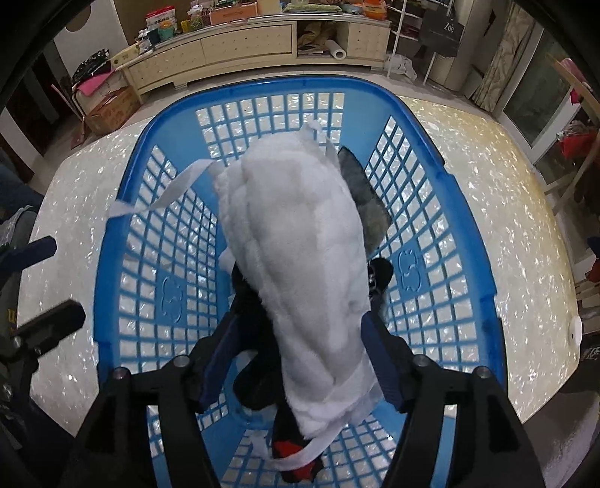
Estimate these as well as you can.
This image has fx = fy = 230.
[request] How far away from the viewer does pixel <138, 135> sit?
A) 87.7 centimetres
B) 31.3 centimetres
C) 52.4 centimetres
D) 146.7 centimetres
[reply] B
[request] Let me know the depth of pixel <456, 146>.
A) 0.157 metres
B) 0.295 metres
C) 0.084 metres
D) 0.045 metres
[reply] B
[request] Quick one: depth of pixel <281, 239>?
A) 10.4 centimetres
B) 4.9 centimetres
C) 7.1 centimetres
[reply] A
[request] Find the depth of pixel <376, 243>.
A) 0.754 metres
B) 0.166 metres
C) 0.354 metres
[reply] B
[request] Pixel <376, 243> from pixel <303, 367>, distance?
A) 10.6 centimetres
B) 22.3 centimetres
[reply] A
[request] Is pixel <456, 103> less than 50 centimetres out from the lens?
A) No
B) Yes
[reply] A
